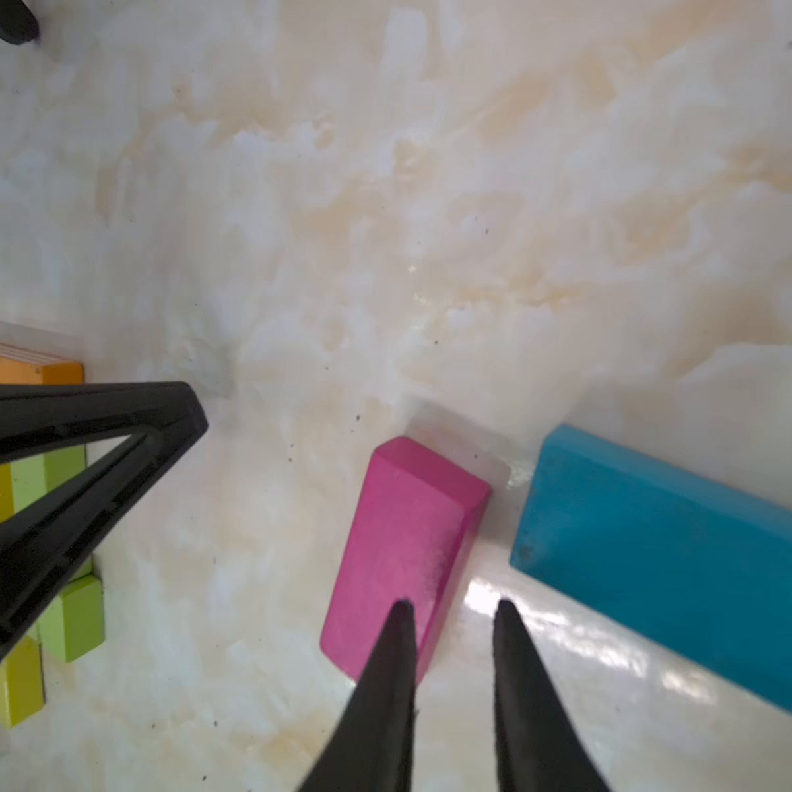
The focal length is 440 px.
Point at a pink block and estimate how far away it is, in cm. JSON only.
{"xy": [419, 513], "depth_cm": 10.2}
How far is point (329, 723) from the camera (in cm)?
14.4
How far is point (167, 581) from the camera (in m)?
0.175
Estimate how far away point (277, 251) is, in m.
0.135
